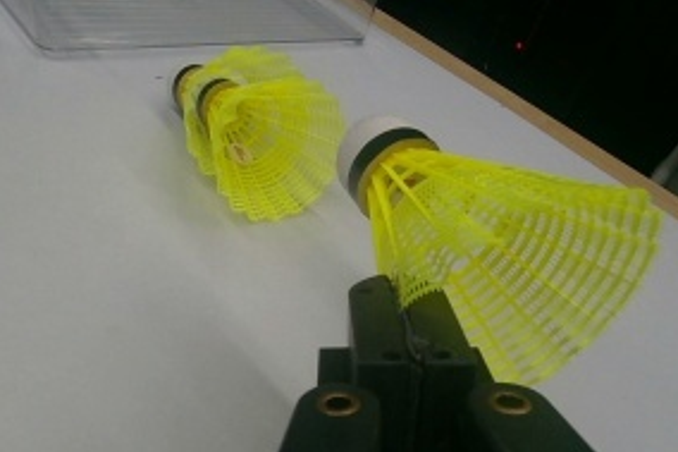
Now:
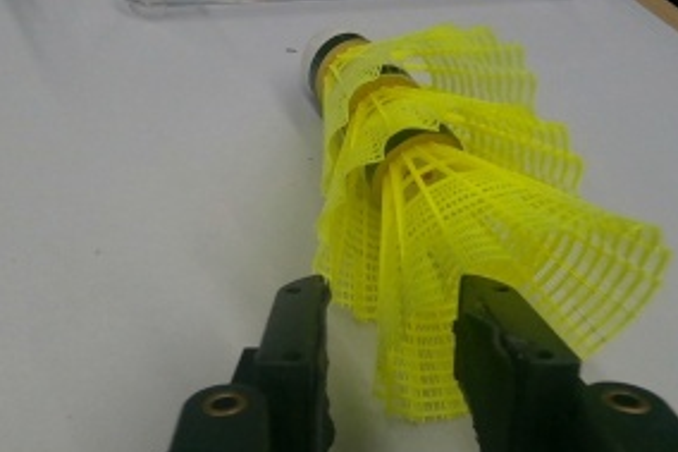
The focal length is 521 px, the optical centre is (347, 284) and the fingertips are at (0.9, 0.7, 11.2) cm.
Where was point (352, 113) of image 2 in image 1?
[200, 111]
